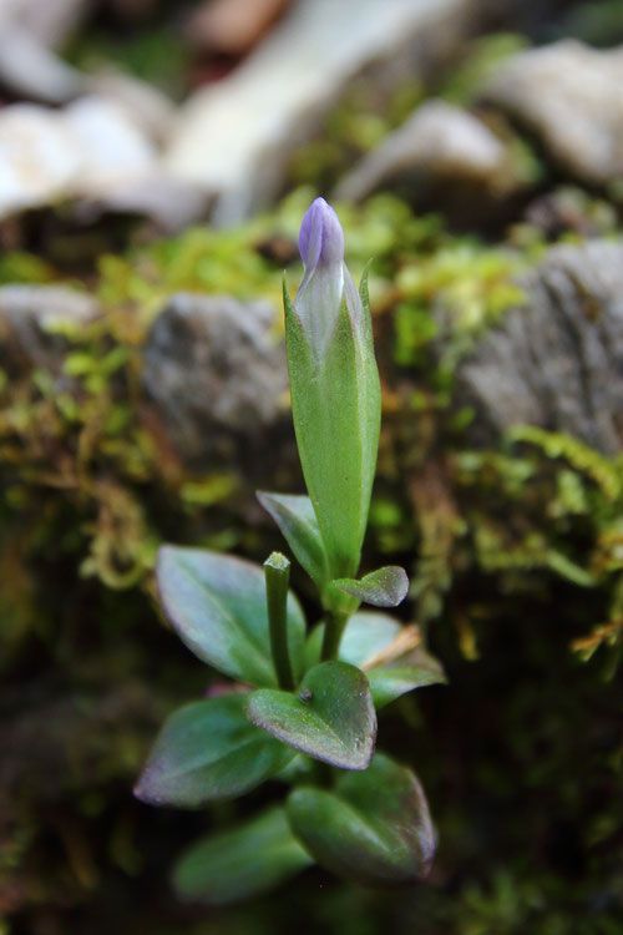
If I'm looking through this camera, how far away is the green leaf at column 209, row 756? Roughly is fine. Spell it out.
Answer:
Thirteen centimetres
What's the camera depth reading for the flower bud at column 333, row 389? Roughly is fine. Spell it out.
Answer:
Twelve centimetres
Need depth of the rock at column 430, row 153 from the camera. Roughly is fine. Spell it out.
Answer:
Twenty-one centimetres
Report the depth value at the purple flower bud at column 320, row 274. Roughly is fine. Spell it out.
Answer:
Eleven centimetres
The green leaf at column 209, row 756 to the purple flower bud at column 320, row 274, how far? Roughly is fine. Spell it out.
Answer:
Six centimetres
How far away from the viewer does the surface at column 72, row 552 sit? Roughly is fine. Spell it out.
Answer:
Seventeen centimetres
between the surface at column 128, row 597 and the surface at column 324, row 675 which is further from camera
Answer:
The surface at column 128, row 597
